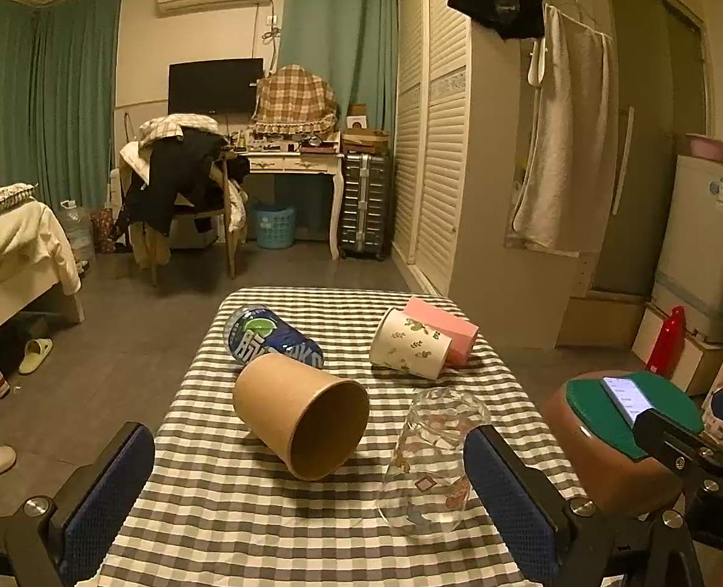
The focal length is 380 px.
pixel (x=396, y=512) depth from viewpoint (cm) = 23.6
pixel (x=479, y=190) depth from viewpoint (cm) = 131.8
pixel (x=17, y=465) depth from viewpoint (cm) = 63.3
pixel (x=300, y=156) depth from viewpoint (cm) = 229.3
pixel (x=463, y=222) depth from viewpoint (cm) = 136.2
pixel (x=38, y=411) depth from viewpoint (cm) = 84.8
